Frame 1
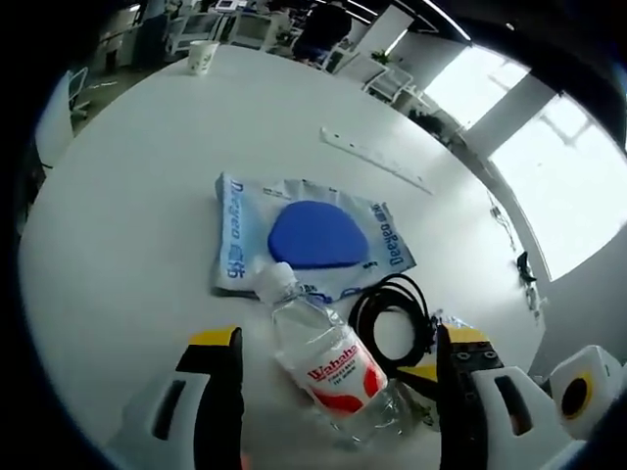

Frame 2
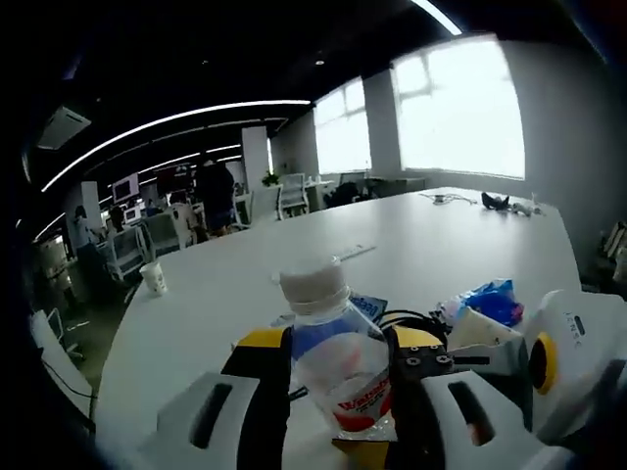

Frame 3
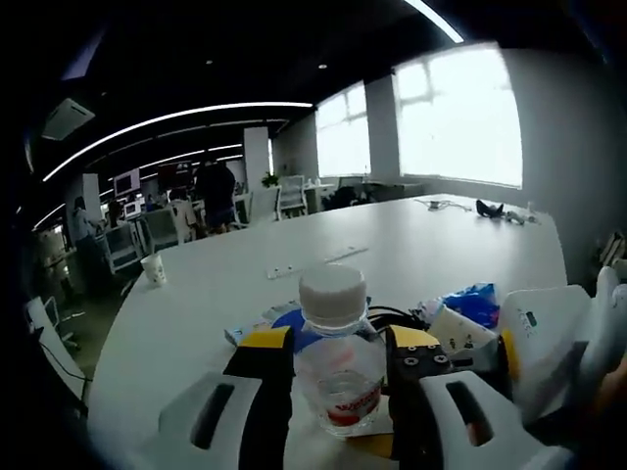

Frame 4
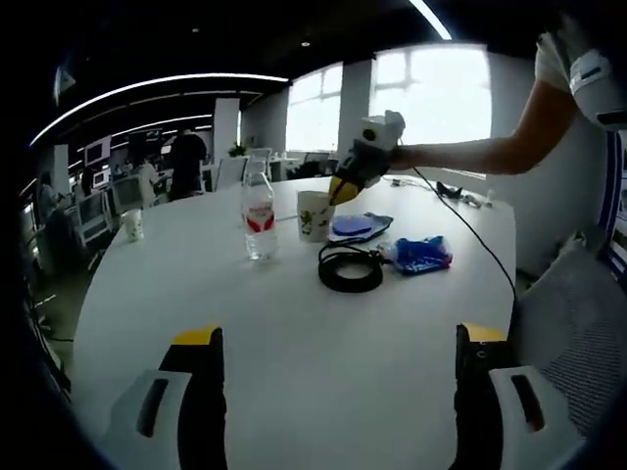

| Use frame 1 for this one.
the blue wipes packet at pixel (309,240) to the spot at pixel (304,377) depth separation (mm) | 89 |
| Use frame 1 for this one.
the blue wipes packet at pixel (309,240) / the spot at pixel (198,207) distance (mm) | 116 |
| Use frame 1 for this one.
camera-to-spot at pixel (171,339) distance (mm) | 106 |
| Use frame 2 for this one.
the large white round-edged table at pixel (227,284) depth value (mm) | 451 |
